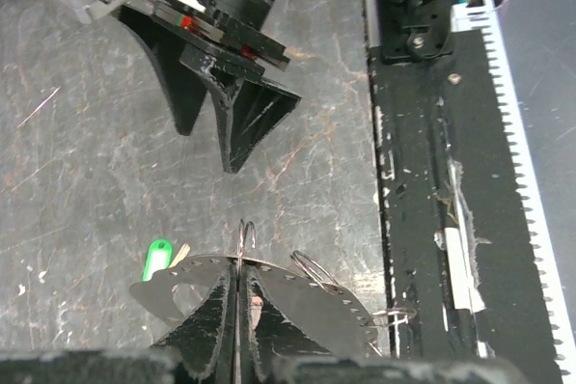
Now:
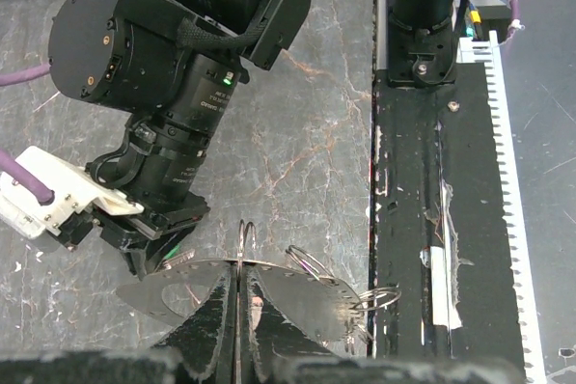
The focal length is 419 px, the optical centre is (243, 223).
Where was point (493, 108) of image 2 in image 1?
[495, 76]
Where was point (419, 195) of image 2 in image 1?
[427, 175]
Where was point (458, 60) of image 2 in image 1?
[454, 29]
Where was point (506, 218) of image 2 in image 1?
[520, 191]
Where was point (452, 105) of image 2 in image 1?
[453, 78]
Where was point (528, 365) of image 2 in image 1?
[557, 342]
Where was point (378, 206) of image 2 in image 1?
[386, 191]
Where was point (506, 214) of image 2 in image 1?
[519, 187]
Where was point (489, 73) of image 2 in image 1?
[488, 40]
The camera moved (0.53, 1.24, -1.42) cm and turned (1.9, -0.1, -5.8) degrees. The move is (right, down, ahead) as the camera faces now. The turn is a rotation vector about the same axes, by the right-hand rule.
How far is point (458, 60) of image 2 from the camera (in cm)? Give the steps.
Match in image 1: (454, 29)
Lens distortion: small
Without the rotation = (454, 29) rotated by (-1.9, 0.1, 5.8) degrees = (470, 67)
Disparity in x = 470 - 458 = 12 px
Pixels from centre = 470 - 243 = 227 px
Depth = (focal length * move right - pixels from centre * move ahead) / disparity = (419 * 0.53 - 227 * (-1.42)) / 12 = (222.07 - (-322.34)) / 12 = 544.41 / 12 = 45.4 cm
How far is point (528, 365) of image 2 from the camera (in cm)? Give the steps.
Match in image 1: (557, 342)
Lens distortion: small
Without the rotation = (557, 342) rotated by (-1.9, 0.1, 5.8) degrees = (547, 389)
Disparity in y = 389 - 365 = 24 px
Pixels from centre = 389 - 223 = 166 px
Depth = (focal length * move down - pixels from centre * move ahead) / disparity = (419 * 1.24 - 166 * (-1.42)) / 24 = (519.56 - (-235.72)) / 24 = 755.28 / 24 = 31.5 cm
